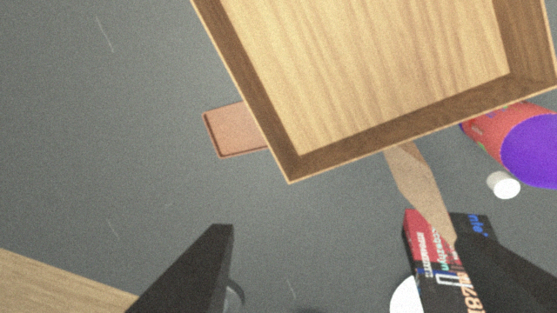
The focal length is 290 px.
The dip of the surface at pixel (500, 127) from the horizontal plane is 90 deg.
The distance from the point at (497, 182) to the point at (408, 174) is 13.3 centimeters.
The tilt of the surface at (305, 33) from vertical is 90 deg.
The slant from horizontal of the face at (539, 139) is 66 deg.
